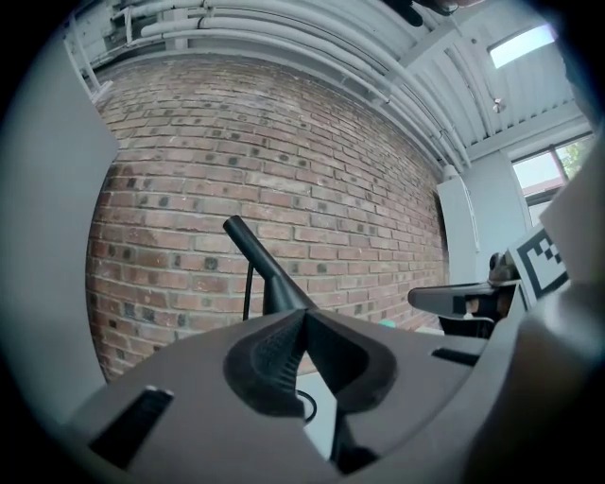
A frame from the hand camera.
Report the depth value at point <242, 319>. I need it in cm. No need to be exact. Format: JSON -> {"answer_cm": 38}
distance from camera to point <307, 338> in cm? No need to be exact. Format: JSON -> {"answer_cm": 10}
Does point <284, 334> lie farther from the camera than point <423, 298>? Format: JSON -> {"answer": false}
Is point <175, 287> less than 19 cm from the camera? Format: JSON -> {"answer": false}
From where this photo was taken, how far away is point <295, 114> in cm? No need to be exact. Format: JSON -> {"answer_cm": 56}
